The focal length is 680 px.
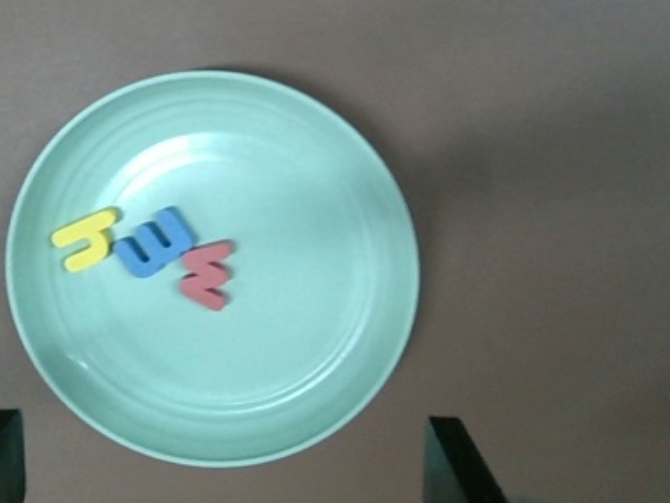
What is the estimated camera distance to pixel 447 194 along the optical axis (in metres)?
0.348

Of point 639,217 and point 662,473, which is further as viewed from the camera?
point 662,473

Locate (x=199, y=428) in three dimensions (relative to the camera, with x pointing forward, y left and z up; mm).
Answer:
(361, 72, -92)

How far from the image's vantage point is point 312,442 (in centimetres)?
34.7

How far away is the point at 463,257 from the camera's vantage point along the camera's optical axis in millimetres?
357

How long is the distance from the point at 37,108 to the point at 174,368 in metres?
0.152

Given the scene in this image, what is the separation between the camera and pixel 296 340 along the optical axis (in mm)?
358

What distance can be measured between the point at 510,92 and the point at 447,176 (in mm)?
51

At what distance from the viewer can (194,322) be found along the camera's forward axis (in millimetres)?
354

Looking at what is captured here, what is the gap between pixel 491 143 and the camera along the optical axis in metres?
0.342

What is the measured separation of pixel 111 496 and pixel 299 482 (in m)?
0.106

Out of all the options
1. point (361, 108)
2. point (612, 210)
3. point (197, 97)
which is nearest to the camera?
point (197, 97)

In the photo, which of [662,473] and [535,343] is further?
[662,473]

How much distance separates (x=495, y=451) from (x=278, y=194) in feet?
0.603

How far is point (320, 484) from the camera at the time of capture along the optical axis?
38.8 cm

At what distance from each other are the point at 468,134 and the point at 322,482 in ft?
0.670

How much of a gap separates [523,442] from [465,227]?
124 mm

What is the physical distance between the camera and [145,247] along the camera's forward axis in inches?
13.22

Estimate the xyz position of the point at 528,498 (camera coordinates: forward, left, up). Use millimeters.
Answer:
(396, -105, -134)

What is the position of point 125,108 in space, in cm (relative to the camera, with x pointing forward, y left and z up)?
(30.9, 9.8, 6.7)

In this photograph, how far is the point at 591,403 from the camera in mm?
383

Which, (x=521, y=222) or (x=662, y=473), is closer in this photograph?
(x=521, y=222)

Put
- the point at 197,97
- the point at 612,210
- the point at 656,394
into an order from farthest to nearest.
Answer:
the point at 656,394
the point at 612,210
the point at 197,97
